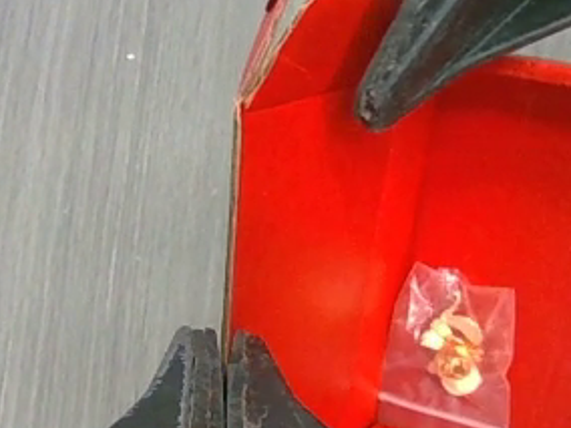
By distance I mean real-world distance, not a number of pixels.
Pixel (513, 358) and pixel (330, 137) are 100 mm apart.
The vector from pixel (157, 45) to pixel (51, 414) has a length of 207 mm.
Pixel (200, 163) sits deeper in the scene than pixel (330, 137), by 248 mm.
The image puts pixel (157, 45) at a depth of 436 mm.
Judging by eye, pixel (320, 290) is 186 mm from the camera.
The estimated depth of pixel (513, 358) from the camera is 231 mm.
